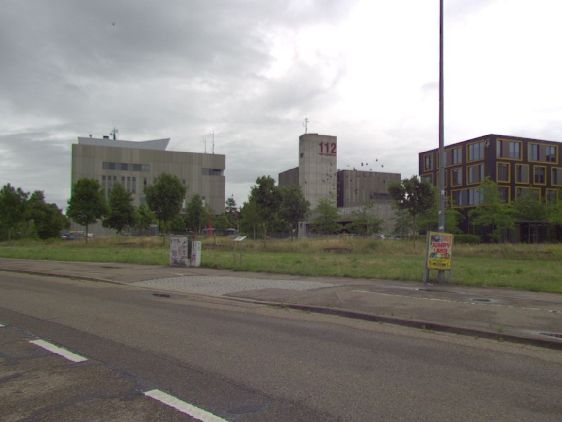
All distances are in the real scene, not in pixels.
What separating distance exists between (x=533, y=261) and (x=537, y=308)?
16.5 metres

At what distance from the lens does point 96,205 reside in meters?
51.0

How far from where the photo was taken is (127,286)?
13574 mm

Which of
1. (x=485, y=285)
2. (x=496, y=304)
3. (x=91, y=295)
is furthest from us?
(x=91, y=295)

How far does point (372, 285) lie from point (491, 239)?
3271 cm

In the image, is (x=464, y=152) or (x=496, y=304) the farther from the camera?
(x=464, y=152)

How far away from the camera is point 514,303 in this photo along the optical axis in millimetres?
8099

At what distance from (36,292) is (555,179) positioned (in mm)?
78496

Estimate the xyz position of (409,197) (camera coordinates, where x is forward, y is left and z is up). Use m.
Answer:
(28.97, -7.85, 0.78)

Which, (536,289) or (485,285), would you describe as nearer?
(536,289)

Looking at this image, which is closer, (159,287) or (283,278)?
(159,287)

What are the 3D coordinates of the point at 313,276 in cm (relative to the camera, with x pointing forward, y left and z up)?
(1464, -103, -194)

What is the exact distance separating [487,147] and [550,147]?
40.8 ft

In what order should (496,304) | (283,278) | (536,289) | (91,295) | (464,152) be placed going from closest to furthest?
(496,304) → (536,289) → (91,295) → (283,278) → (464,152)

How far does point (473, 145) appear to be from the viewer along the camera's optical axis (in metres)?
72.1

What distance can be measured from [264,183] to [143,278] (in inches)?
839

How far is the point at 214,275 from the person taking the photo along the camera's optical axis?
634 inches

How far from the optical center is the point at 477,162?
2808 inches

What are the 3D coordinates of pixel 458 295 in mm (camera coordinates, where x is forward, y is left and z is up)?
(9406, -3558, -1632)

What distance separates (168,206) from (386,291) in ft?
116

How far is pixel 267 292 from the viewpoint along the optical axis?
1124 cm

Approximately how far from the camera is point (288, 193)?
5321 cm

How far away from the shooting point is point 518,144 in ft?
232
